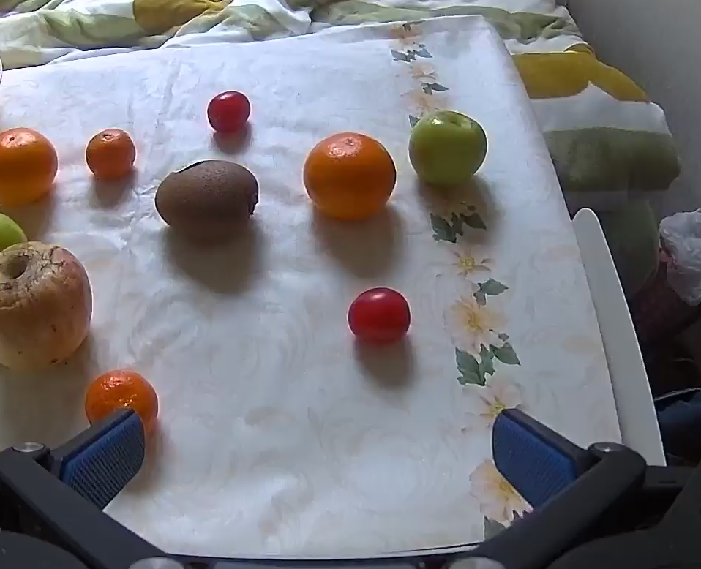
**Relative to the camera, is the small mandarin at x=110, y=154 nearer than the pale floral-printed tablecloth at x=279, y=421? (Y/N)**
N

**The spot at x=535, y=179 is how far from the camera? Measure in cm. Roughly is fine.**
Around 36cm

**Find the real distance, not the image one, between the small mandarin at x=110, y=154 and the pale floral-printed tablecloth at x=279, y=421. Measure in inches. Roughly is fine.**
Around 8in

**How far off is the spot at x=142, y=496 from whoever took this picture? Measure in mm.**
Around 239mm

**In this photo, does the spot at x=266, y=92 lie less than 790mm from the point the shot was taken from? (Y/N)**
Y

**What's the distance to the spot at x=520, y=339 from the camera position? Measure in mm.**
Around 299mm

